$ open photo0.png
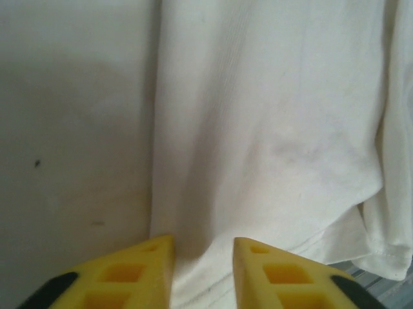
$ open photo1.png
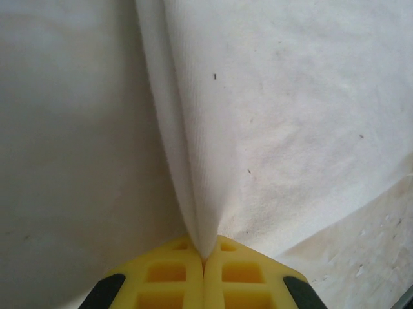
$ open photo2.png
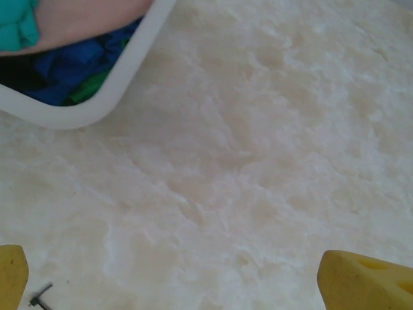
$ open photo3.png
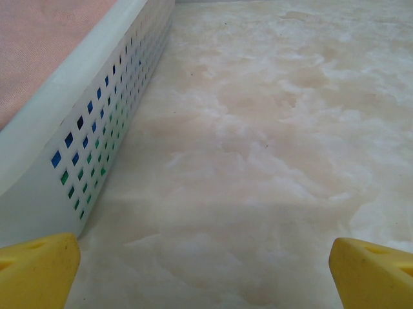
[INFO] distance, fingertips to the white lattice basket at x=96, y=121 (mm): 85
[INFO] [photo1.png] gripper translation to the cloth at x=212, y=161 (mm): right: 3, up: 27, forward: 19
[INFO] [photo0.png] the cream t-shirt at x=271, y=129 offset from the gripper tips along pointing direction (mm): 24
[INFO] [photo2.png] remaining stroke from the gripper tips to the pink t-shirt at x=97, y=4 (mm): 184
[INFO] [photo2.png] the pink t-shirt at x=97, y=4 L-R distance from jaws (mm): left: 59
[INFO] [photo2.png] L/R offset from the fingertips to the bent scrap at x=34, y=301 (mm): left: 109
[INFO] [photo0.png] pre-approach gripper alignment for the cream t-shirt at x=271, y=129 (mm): right: 26, up: 38
